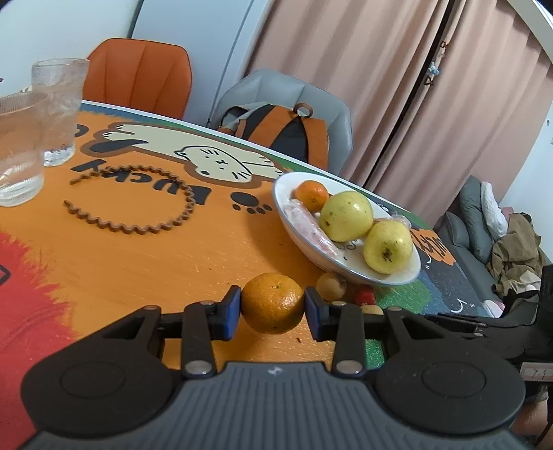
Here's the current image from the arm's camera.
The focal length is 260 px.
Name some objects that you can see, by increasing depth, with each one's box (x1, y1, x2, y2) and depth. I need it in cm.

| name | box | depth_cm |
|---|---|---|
| small brown round fruit | [316, 272, 347, 302] | 21.8 |
| red strawberry | [354, 285, 376, 306] | 22.5 |
| plastic wrapped snack | [283, 199, 341, 259] | 25.8 |
| white bowl | [273, 172, 421, 286] | 27.8 |
| orange and black backpack | [218, 103, 329, 170] | 74.0 |
| orange chair | [83, 38, 192, 119] | 78.7 |
| gray chair | [209, 69, 353, 174] | 79.9 |
| pink curtain | [250, 0, 447, 185] | 118.4 |
| gray chair | [434, 176, 537, 325] | 163.9 |

